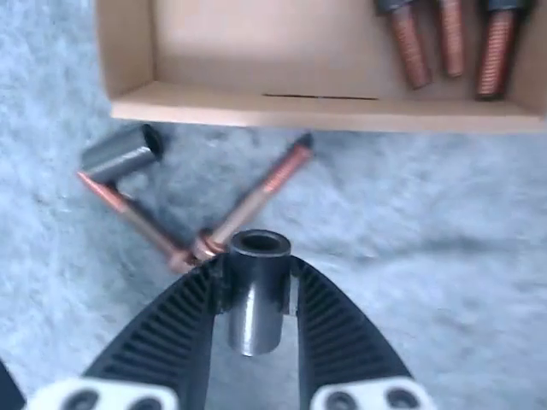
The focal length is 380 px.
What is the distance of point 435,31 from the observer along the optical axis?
16.0cm

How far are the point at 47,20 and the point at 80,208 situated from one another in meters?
0.097

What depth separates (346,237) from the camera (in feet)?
0.639

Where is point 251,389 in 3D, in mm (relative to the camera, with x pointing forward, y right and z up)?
(234, -18, -111)

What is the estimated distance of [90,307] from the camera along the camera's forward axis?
9.17 inches

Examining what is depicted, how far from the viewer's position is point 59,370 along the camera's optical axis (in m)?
0.251

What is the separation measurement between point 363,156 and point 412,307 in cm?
8.5

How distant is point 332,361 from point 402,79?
128 mm

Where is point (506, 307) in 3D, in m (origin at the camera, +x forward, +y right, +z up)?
(0.195, 0.113, -0.051)

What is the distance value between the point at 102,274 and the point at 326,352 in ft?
0.582

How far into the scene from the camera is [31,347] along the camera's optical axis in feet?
0.820

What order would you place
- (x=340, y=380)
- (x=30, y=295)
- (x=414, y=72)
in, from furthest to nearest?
(x=30, y=295)
(x=414, y=72)
(x=340, y=380)

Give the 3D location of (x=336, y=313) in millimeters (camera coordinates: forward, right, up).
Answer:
(102, 14, -28)

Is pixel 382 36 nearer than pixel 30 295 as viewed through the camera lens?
Yes

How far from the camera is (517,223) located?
0.181 metres

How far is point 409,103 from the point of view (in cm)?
16.0

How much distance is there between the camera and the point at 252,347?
0.403ft

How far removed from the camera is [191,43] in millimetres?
182

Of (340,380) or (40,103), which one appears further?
(40,103)

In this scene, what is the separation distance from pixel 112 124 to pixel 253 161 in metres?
0.077

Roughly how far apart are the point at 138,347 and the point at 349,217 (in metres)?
0.126

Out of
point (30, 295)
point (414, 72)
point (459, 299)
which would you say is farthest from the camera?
point (30, 295)
